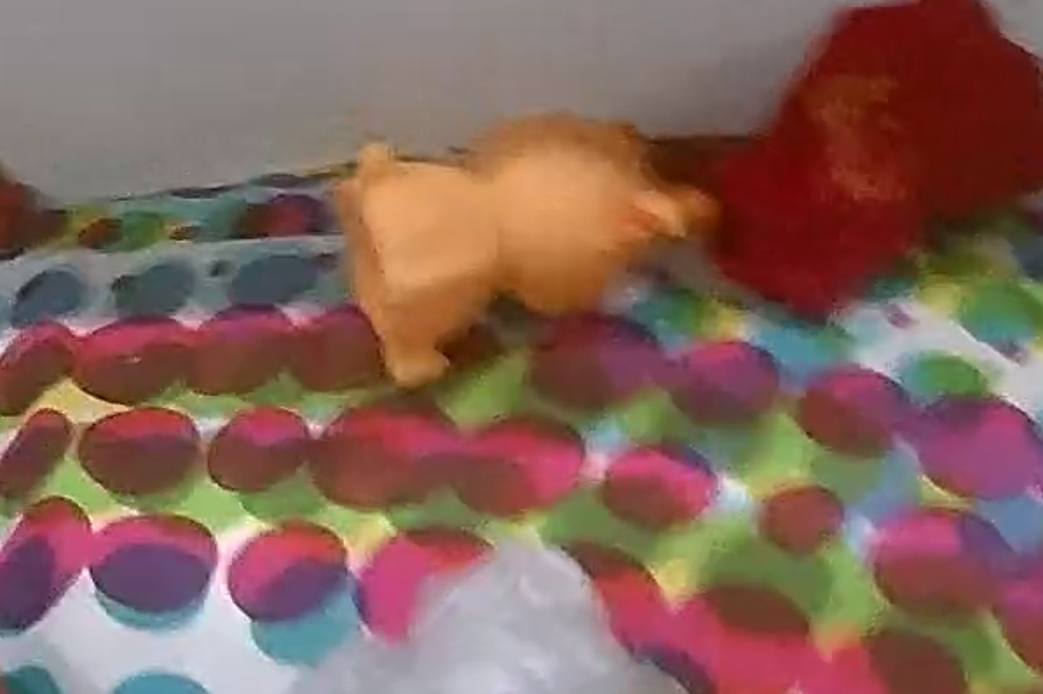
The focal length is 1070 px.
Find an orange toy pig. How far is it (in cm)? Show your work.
Pixel: (543, 210)
Endpoints: (482, 139), (561, 312)
Size in the image = sqrt((561 - 482)**2 + (312 - 139)**2) = 190 px
Real size ~ 4.3 cm
Distance = focal length * real size / size in the image = 1070 * 4.3 / 190 = 24.2 cm
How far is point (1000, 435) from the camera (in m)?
0.228
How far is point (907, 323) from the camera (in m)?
0.252
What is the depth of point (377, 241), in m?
0.213
